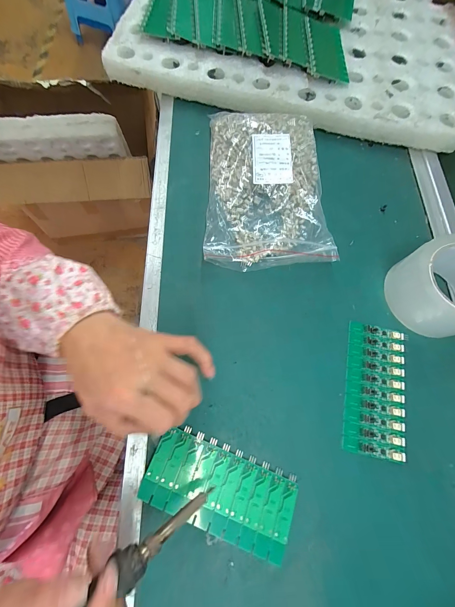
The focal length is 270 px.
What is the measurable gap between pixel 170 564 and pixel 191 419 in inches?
4.58

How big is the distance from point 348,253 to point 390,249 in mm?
60

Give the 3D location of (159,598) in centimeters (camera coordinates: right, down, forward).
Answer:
(-5.7, 24.9, 23.2)

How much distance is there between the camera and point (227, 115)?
14.52 inches

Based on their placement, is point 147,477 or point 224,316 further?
point 224,316

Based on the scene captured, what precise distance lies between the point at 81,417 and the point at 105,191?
2.185 ft

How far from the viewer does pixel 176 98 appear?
16.12 inches

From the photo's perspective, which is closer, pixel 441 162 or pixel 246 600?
pixel 246 600

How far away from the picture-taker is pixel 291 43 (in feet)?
1.334

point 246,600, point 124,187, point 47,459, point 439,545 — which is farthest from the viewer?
point 124,187

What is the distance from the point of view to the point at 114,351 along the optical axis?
0.211 m

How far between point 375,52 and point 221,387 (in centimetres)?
60.0

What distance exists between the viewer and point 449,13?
1.602 feet

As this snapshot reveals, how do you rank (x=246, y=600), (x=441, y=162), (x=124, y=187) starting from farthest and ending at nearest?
(x=124, y=187) → (x=441, y=162) → (x=246, y=600)

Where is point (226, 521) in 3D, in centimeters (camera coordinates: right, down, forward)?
(-0.1, 19.3, 24.4)

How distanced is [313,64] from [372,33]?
0.184 m

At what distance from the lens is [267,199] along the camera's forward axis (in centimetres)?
34.1

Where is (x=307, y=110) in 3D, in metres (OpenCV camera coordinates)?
(0.118, -0.287, 0.389)

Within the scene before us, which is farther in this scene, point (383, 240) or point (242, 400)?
point (383, 240)

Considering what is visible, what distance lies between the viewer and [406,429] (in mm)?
293

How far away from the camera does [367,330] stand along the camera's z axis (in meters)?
0.322

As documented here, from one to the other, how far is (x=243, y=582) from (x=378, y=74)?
68.0 cm

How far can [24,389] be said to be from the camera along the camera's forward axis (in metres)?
0.273
